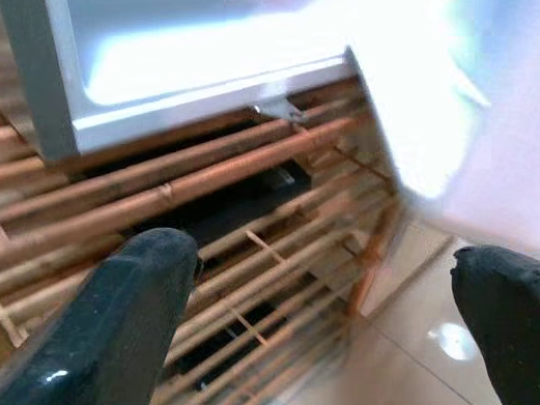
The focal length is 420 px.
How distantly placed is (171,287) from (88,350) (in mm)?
29

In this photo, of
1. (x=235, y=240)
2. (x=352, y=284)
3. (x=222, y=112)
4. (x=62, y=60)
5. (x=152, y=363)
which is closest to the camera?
(x=152, y=363)

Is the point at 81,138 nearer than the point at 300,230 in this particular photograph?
Yes

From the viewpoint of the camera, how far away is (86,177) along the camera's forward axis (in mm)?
284

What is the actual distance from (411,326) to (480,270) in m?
0.95

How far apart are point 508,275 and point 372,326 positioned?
0.93m

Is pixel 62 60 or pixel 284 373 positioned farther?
pixel 284 373

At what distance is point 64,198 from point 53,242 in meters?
0.03

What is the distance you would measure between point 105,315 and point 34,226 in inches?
8.48

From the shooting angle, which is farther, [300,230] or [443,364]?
[443,364]

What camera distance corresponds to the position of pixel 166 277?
82 millimetres

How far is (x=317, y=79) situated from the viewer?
37.5cm

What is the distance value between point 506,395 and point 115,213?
0.23m

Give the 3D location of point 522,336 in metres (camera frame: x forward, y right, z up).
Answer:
(0.073, 0.046, -0.024)

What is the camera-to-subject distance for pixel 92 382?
5.8 cm

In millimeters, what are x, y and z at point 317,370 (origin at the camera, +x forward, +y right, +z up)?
(863, 100, -350)

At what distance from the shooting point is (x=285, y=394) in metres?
0.82

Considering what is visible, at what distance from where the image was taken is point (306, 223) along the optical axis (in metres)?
0.56

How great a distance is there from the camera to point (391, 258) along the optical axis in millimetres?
761

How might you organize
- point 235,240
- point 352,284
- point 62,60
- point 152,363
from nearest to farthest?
point 152,363, point 62,60, point 235,240, point 352,284

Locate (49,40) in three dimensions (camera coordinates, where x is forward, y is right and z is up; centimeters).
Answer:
(23.6, -11.9, 8.7)

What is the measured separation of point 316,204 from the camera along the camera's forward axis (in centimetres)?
57.7

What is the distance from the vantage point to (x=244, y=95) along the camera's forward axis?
0.34 metres
